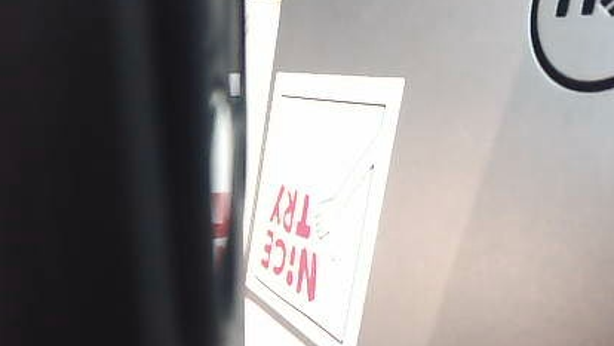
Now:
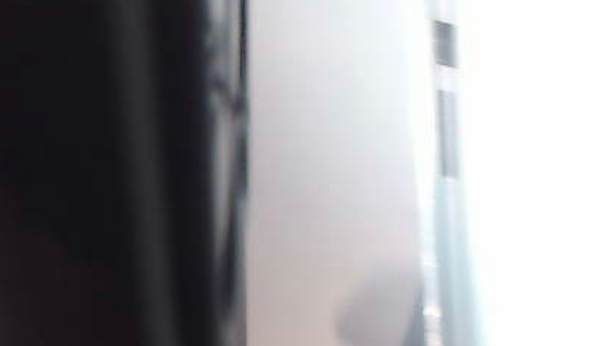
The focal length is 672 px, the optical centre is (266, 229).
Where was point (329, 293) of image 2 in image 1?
out of view
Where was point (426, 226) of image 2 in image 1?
out of view
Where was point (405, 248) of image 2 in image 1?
out of view
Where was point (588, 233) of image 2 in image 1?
out of view
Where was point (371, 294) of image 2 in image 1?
out of view
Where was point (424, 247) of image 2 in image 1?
out of view
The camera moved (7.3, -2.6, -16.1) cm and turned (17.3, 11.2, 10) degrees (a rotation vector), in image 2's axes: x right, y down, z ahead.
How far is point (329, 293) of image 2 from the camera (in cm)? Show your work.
In image 1: out of view, so can't triangulate
Depth by eye ≈ 22.7 cm
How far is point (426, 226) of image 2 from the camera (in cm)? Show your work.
In image 1: out of view, so can't triangulate
Depth by eye ≈ 19.2 cm
